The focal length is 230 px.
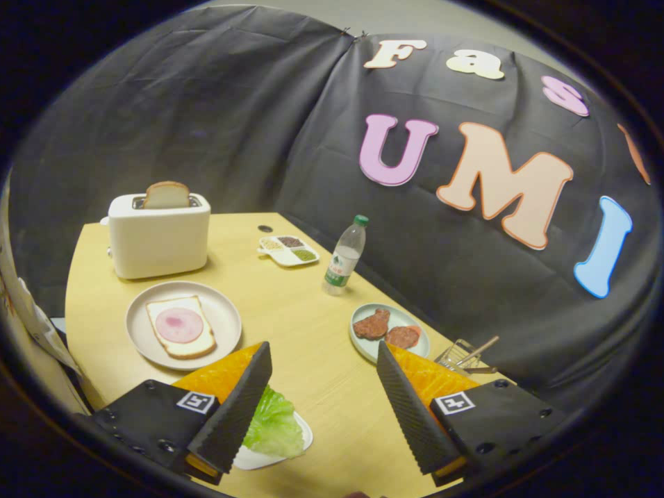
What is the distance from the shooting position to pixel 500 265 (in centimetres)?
48.1

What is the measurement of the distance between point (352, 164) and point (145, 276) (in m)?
0.754

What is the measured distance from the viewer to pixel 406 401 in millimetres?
76

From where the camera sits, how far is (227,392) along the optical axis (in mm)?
74

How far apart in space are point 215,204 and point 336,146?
0.593 m

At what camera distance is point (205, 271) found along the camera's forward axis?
1.609 feet

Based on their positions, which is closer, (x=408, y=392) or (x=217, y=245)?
(x=408, y=392)

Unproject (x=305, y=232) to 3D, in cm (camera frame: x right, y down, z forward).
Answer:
(-12.0, -8.6, 101.2)

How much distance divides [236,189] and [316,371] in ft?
2.942

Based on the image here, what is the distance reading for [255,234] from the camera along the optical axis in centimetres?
75.6

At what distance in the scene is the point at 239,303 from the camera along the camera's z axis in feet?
1.440

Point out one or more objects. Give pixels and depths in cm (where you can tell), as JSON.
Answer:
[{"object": "table", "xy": [300, 326], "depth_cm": 43.7}, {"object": "bread slice", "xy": [165, 196], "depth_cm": 33.9}, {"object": "small white tray", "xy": [256, 459]}]

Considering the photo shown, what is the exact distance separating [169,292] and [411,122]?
2.704 ft

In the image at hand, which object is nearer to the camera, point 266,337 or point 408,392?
point 408,392

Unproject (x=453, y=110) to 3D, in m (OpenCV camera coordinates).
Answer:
(0.356, -0.477, 0.481)

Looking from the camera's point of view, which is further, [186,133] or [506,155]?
[186,133]

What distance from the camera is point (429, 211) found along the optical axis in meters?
0.611

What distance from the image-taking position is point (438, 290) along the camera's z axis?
2.044 ft
